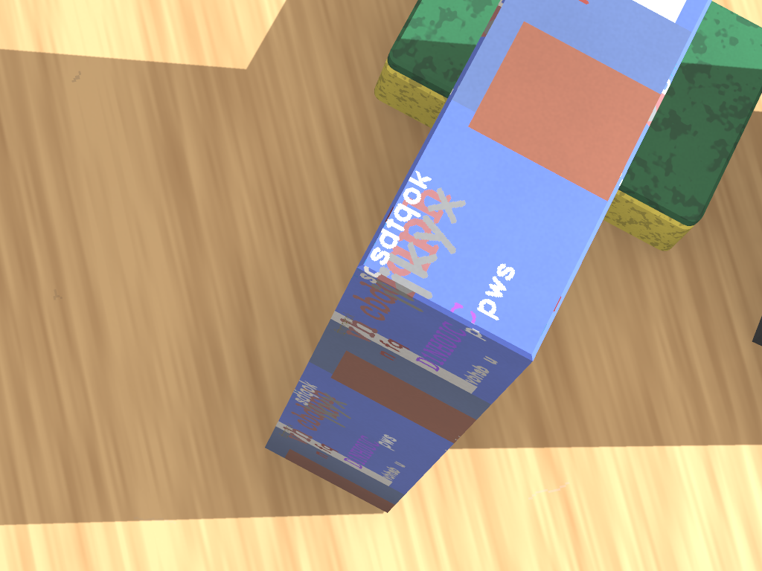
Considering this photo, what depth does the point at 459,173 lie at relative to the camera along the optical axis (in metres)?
0.38

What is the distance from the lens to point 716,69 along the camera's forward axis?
549 millimetres

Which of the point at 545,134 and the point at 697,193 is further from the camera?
the point at 697,193

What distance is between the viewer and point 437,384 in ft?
1.35

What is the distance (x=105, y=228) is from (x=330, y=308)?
6.4 centimetres

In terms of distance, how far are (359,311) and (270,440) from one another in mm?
136

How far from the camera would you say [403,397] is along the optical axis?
43.1 centimetres

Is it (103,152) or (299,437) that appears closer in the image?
(299,437)

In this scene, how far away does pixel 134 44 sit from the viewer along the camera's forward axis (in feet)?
1.83

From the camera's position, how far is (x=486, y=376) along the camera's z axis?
39.2 cm

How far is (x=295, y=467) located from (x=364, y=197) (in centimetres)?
7.7

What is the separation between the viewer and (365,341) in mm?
409

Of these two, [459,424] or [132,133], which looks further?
[132,133]

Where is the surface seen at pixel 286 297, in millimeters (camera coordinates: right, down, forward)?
(-25, 3, 544)

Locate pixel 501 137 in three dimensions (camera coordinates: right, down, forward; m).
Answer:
(0.023, -0.028, 0.381)

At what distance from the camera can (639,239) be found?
1.844 feet

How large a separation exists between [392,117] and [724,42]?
0.09 m
